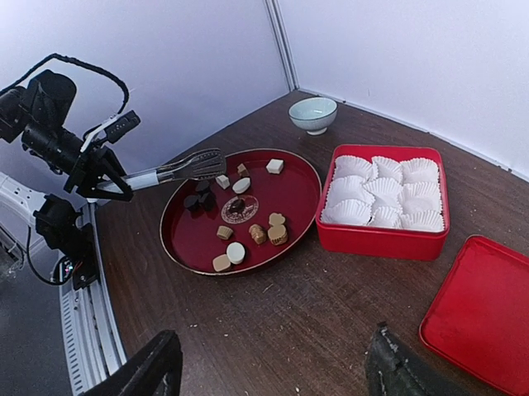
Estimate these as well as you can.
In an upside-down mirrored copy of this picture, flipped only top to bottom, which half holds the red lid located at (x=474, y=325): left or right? Right.
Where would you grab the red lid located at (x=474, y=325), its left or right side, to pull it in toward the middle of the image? Left.
